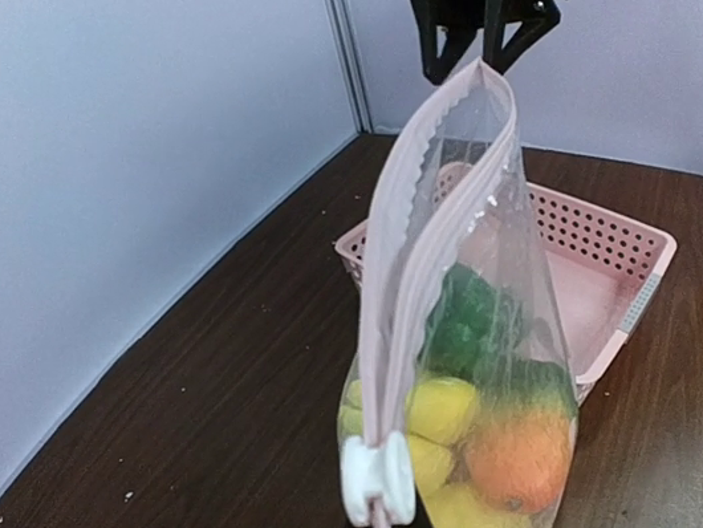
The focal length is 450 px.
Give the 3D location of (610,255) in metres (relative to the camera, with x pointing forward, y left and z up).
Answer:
(0.425, -0.278, 0.009)

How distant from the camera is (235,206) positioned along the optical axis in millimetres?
703

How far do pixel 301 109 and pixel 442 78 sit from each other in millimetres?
561

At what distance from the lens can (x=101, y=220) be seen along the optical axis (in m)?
0.52

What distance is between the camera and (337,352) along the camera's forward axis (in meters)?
0.47

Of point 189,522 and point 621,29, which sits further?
point 621,29

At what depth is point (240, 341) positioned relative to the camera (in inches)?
20.23

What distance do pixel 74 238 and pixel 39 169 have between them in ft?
0.33

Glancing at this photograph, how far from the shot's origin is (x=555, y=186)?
600 millimetres

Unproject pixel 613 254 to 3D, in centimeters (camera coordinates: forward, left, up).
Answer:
(42.1, -27.9, 1.0)

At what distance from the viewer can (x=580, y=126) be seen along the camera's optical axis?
0.67m

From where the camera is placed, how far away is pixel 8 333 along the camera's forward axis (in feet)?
1.42

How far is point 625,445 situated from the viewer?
0.30 meters

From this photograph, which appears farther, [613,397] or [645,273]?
[645,273]

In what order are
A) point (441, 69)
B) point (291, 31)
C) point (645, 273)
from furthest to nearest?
1. point (291, 31)
2. point (645, 273)
3. point (441, 69)

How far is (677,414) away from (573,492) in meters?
0.12

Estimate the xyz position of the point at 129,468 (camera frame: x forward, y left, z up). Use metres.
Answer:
(0.404, 0.240, -0.217)

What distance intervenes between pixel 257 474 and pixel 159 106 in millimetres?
476

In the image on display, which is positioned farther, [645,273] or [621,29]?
[621,29]

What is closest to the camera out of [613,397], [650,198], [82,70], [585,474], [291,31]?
[585,474]

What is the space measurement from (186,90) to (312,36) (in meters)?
0.29

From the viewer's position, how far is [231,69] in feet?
2.07

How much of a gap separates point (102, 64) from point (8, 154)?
0.16m
